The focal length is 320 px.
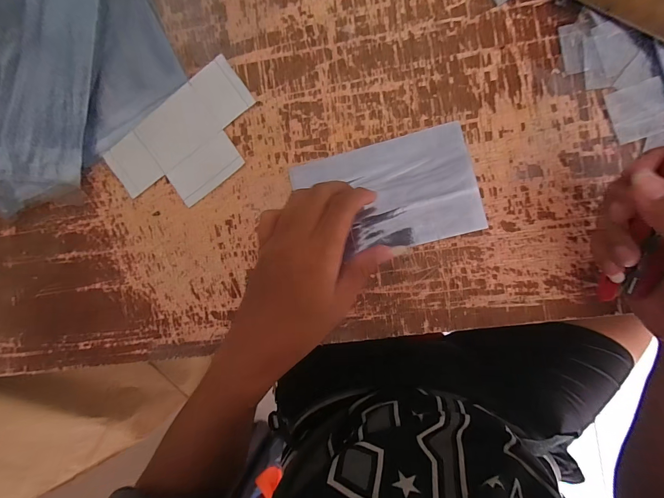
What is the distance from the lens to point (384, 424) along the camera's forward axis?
1.132 ft

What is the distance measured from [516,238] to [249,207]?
10.36 inches

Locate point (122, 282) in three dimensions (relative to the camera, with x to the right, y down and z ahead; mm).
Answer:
(-227, 36, 347)

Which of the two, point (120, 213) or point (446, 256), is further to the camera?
point (120, 213)

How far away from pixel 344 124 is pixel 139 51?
0.785 ft

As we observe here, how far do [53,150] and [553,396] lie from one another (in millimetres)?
718

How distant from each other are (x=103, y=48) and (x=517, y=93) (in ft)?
1.402

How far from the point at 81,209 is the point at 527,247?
1.529 ft

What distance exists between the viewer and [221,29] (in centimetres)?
34.0

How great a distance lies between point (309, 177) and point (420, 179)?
107mm

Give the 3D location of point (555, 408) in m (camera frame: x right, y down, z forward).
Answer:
(0.326, 0.232, 0.466)

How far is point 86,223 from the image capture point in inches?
13.96

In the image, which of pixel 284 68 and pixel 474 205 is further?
pixel 284 68

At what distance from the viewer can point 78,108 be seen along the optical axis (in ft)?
1.126

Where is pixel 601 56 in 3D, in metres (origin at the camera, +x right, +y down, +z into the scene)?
(0.243, -0.173, 0.288)

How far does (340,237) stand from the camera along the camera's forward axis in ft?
0.765

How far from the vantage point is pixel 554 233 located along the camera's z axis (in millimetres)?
295

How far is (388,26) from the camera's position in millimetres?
319

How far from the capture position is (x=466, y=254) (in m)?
0.304

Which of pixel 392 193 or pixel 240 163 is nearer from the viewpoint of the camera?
pixel 392 193

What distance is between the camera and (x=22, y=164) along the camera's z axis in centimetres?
34.2
